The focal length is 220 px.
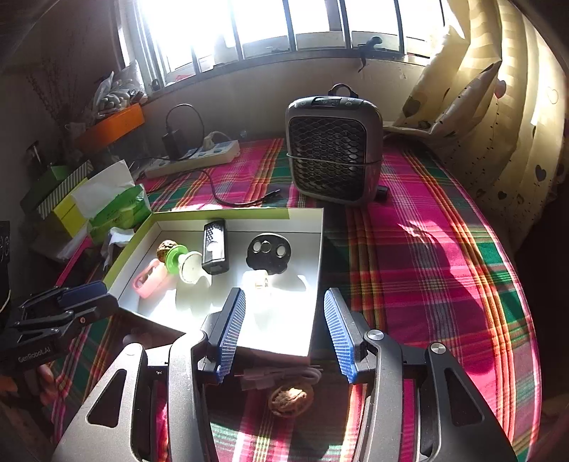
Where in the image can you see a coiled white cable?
(284, 376)

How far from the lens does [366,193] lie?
0.24 meters

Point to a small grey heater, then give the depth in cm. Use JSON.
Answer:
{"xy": [334, 149], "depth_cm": 21.9}

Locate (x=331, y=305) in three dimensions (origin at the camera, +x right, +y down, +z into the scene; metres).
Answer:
(0.024, 0.033, 0.105)

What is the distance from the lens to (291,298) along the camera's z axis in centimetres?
19.0

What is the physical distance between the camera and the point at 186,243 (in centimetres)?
26.6

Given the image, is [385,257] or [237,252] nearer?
[385,257]

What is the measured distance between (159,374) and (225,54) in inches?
26.61

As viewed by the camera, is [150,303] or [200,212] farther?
[200,212]

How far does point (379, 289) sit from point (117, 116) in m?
0.72

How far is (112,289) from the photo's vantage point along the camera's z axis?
0.20 m

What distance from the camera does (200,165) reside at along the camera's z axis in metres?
0.44

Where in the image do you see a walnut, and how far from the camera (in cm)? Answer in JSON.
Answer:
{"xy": [290, 399], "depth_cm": 11.0}

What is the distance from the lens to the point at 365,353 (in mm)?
72

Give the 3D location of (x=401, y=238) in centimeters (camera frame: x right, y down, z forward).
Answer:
(13.3, 0.0, 22.0)

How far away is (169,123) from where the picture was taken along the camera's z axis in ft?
1.80

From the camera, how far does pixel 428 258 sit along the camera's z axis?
0.642 ft

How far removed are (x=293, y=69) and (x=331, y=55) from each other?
102mm

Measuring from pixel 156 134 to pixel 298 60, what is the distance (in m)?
0.49

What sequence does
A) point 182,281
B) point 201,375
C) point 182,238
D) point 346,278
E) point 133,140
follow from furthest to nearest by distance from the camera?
point 133,140 → point 182,238 → point 182,281 → point 346,278 → point 201,375
